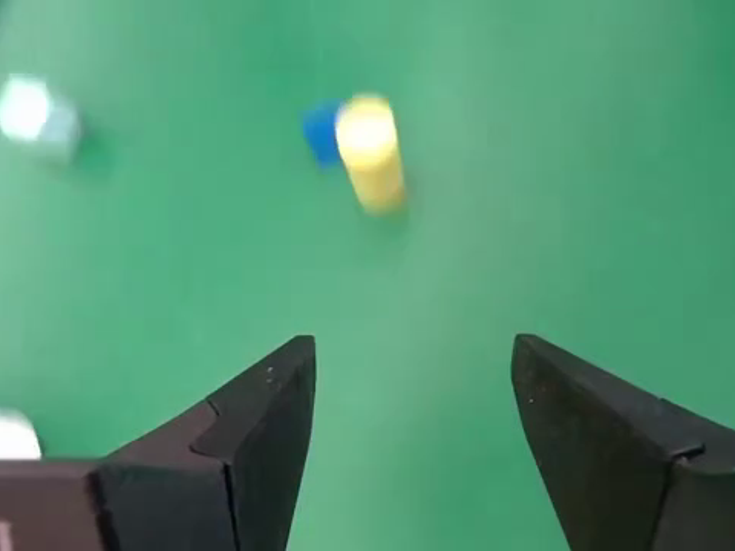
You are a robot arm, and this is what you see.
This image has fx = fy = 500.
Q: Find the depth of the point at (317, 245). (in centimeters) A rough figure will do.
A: 29 centimeters from the camera.
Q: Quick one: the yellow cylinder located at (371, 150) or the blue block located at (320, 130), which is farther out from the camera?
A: The blue block is the more distant one.
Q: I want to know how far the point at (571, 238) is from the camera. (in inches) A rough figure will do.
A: About 10 inches from the camera.
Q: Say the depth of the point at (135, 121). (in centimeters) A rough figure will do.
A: Estimated at 33 centimeters.
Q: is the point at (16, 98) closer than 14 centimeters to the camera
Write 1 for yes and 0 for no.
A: 0
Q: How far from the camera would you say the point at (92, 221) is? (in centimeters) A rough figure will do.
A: Roughly 32 centimeters.
